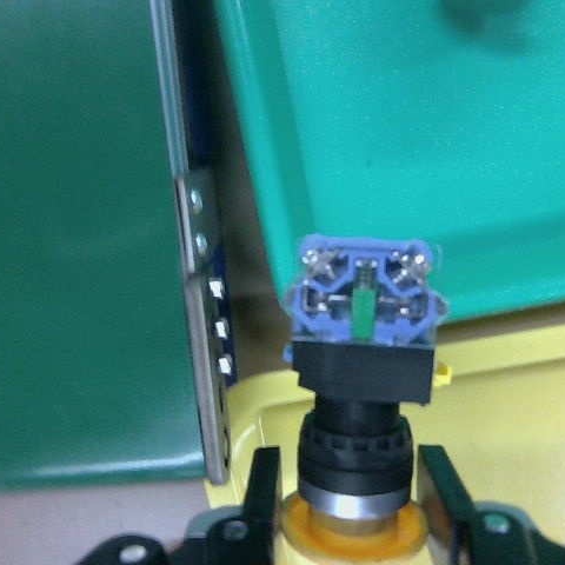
How far from the camera would you say the green tray at (506, 132) is? Use millimeters.
233 millimeters
Need to align with the green tray at (506, 132): what's my horizontal and vertical correction? Use millimeters.
right by 72 millimeters, up by 113 millimeters
